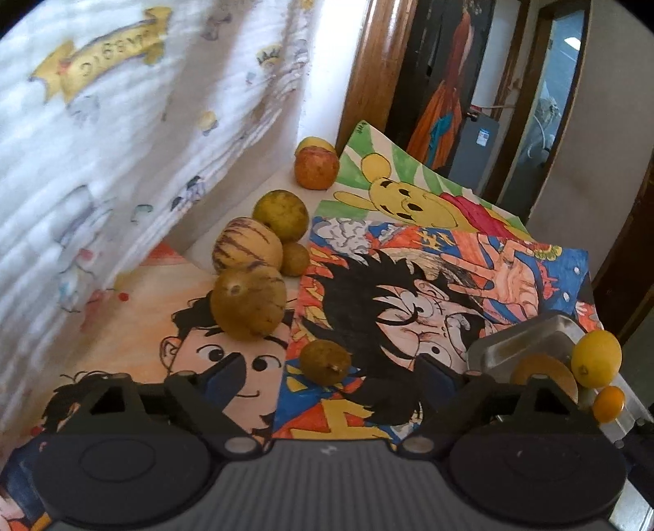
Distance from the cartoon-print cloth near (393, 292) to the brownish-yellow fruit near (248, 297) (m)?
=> 0.136 m
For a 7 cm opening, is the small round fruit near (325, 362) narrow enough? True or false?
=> True
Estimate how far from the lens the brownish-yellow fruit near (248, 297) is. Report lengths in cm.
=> 16.7 cm
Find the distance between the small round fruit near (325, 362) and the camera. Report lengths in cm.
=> 16.1 cm
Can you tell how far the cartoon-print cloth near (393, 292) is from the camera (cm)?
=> 25.8 cm
